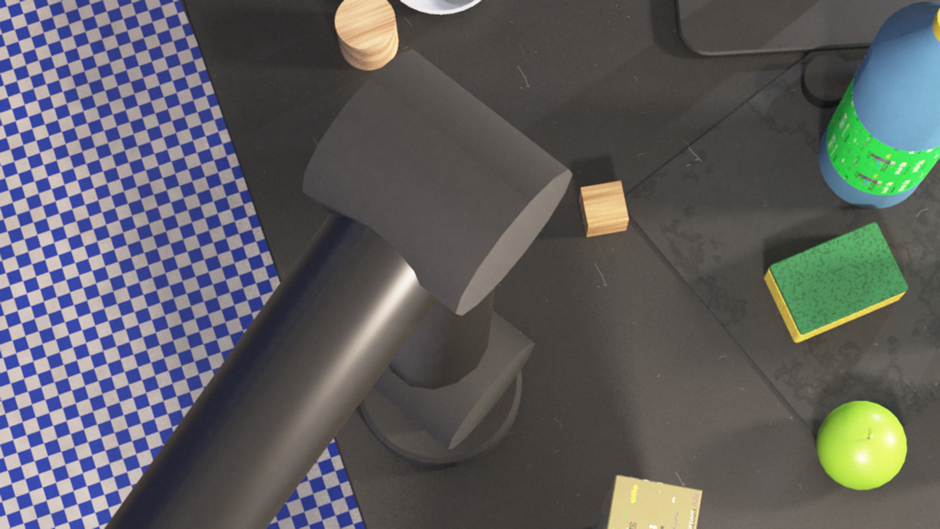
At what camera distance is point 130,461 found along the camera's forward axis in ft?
7.553

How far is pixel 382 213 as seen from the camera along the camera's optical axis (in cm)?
101.3

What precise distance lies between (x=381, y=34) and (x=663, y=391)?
1.210ft

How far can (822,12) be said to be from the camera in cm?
161.6

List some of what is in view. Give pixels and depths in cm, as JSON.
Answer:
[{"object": "block", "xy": [604, 209], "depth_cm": 155.5}, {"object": "cylinder", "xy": [366, 32], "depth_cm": 157.7}]

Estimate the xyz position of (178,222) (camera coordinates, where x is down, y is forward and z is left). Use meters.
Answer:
(-0.052, 2.374, 0.357)

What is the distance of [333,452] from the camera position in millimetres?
2302

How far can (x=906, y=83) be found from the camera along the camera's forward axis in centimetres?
134.7

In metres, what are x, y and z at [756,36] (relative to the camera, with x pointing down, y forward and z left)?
(-0.190, 1.612, -0.238)

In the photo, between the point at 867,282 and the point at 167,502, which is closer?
the point at 167,502

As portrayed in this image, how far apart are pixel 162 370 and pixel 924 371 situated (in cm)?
107.0

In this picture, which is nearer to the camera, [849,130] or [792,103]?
[849,130]

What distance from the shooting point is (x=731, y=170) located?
1.594m

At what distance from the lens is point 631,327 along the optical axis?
1565mm

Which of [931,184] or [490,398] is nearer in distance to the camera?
[490,398]

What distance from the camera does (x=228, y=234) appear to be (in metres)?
2.369

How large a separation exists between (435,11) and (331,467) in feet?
2.744

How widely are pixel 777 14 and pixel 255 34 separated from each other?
43.8 centimetres
